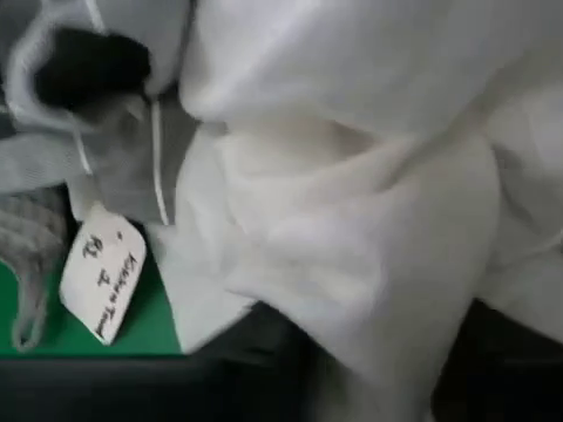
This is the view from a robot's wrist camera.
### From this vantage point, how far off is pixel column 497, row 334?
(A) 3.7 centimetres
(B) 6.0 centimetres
B

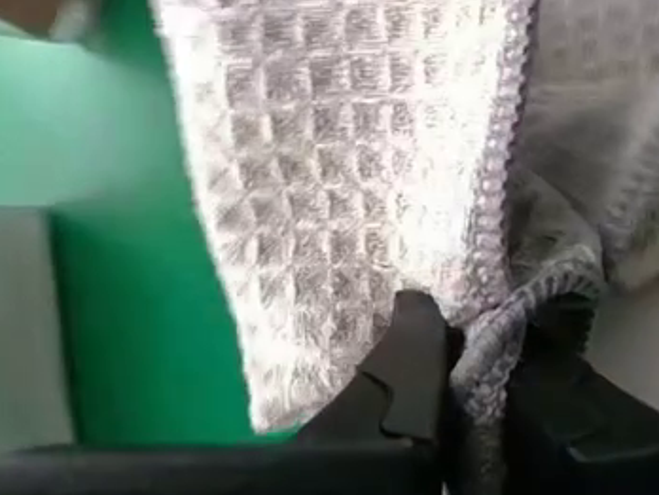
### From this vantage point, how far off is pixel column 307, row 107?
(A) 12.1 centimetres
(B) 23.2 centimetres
A

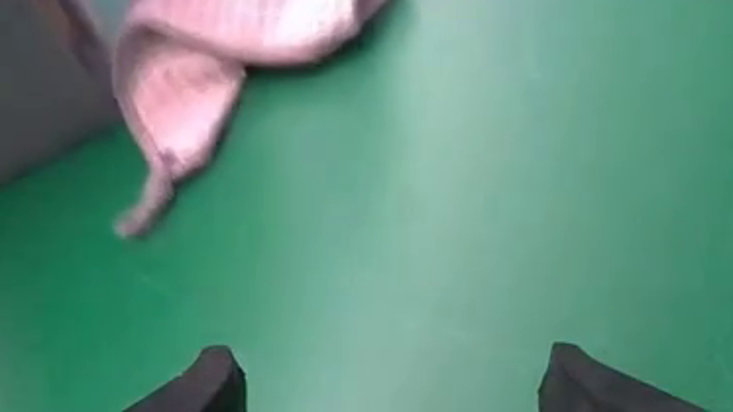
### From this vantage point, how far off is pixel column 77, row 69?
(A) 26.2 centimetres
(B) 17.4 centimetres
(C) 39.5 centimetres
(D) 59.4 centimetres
A

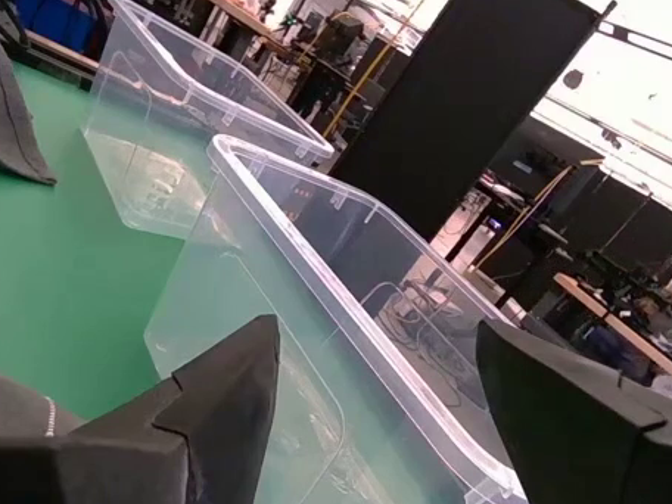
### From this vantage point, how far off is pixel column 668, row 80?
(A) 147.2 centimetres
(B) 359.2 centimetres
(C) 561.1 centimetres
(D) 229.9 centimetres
B

